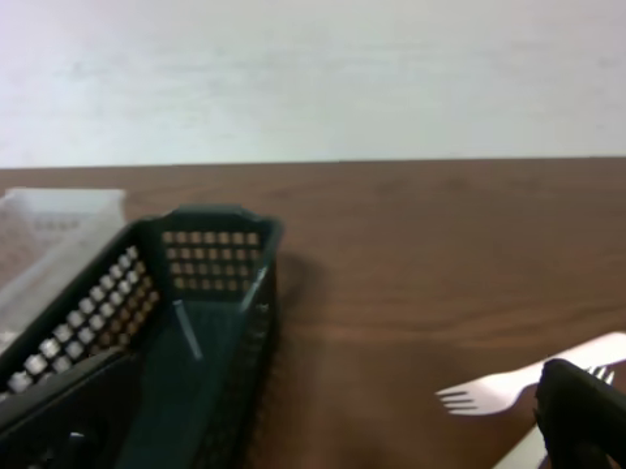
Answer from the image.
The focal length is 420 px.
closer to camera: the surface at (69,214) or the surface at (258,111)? surface at (69,214)
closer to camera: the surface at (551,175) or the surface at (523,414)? surface at (523,414)
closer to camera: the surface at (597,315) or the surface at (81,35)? surface at (597,315)
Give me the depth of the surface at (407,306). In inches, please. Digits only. 14.0
